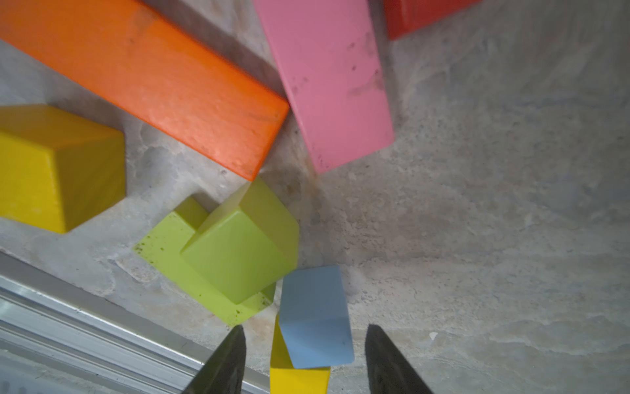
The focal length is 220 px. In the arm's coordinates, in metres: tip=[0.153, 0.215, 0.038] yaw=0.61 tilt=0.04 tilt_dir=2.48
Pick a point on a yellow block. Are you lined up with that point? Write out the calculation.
Yellow block: at (299, 378)
Spot straight below the gripper: (306, 335)
Offset right in the image ≈ -0.003 m
Offset up in the image ≈ -0.026 m
Image right, in the arm's axes = (cos(yaw), sin(yaw)) = (cos(0.61), sin(0.61)) = (0.820, 0.573)
Image up, in the arm's axes = (-sin(yaw), cos(yaw)) = (-0.573, 0.820)
Move = offset right × image right + offset up × image up = -0.003 × (0.820, 0.573) + (-0.026) × (-0.573, 0.820) = (0.012, -0.023) m
New position = tip + move = (0.153, 0.215) + (0.012, -0.023) = (0.165, 0.192) m
Distance to move = √(0.012² + (-0.023)²) = 0.026 m
Lined up (within 0.02 m)? 0.026 ≥ 0.02, so no
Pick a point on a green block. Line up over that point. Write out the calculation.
Green block: at (238, 251)
Spot straight below the gripper: (306, 335)
Offset right in the image ≈ -0.026 m
Offset up in the image ≈ 0.039 m
Image right, in the arm's axes = (cos(yaw), sin(yaw)) = (cos(0.61), sin(0.61)) = (0.820, 0.573)
Image up, in the arm's axes = (-sin(yaw), cos(yaw)) = (-0.573, 0.820)
Move = offset right × image right + offset up × image up = -0.026 × (0.820, 0.573) + 0.039 × (-0.573, 0.820) = (-0.044, 0.017) m
New position = tip + move = (0.153, 0.215) + (-0.044, 0.017) = (0.109, 0.232) m
Distance to move = √((-0.044)² + 0.017²) = 0.047 m
Lined up already (within 0.02 m)? 0.047 ≥ 0.02, so no
